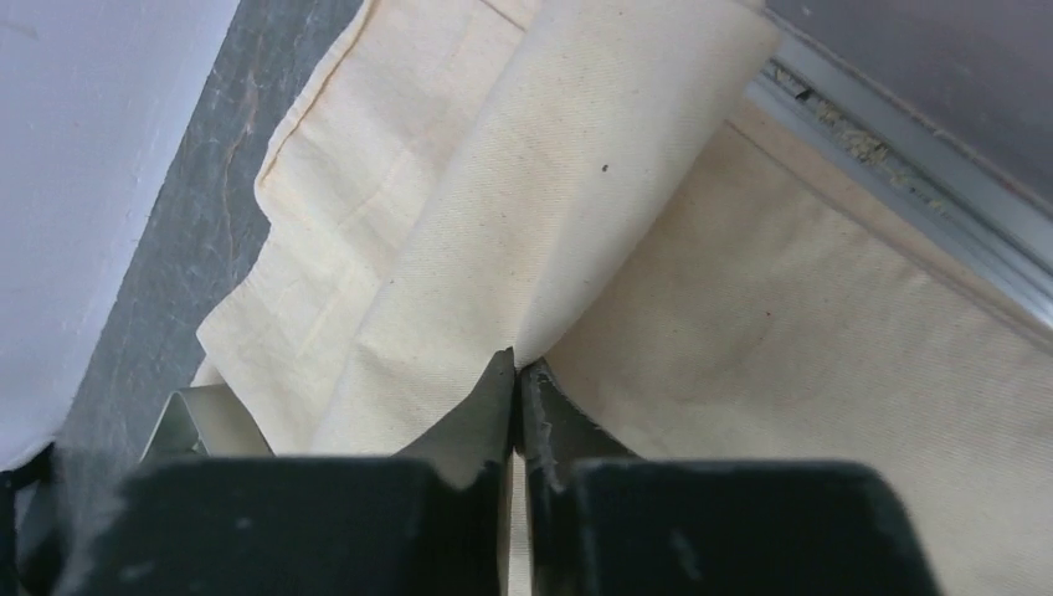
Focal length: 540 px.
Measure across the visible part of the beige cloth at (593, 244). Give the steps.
Physical span ≈ 27.7 cm
Opposite edges: (259, 175), (1041, 338)
Span in pixels = √((1041 − 259)² + (338 − 175)²) = 799 px
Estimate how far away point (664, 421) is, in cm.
16.5
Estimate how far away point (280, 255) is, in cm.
27.8
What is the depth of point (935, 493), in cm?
12.7
